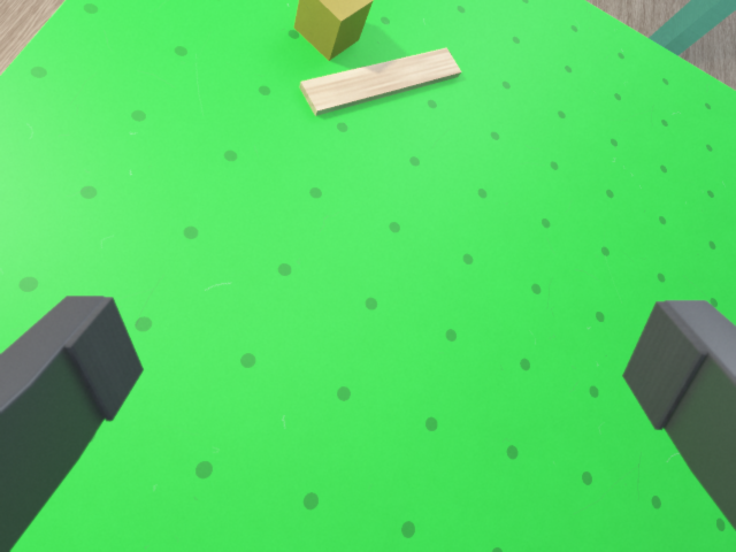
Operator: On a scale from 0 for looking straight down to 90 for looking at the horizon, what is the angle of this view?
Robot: 25 deg
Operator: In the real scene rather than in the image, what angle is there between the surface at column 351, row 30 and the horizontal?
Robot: 90 deg
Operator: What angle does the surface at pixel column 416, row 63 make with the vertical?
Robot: 90 deg
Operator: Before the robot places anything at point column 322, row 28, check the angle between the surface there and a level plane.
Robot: 90 deg
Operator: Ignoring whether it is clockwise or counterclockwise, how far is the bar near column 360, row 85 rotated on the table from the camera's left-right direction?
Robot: 30 deg
